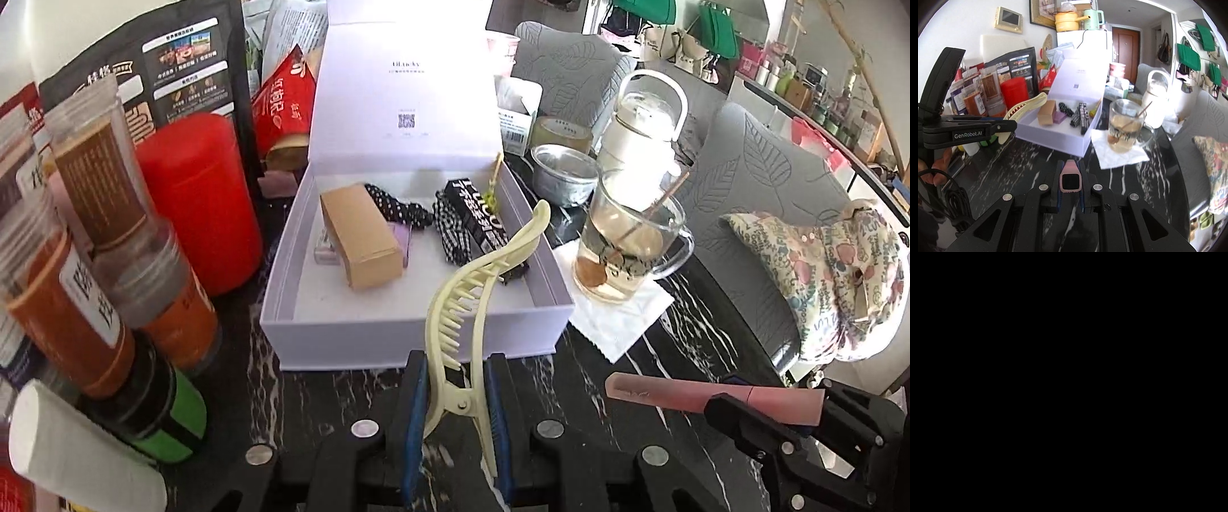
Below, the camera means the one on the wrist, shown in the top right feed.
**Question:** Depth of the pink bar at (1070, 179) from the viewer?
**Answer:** The camera is 8.1 centimeters from the pink bar at (1070, 179).

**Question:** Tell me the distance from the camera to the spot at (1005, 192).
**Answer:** About 20.4 centimeters from the camera.

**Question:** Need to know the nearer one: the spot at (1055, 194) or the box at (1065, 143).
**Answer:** The closer one is the spot at (1055, 194).

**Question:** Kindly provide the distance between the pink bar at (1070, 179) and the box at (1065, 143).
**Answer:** Roughly 19.8 centimeters.

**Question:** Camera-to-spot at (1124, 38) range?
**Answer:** That's 258.4 centimeters.

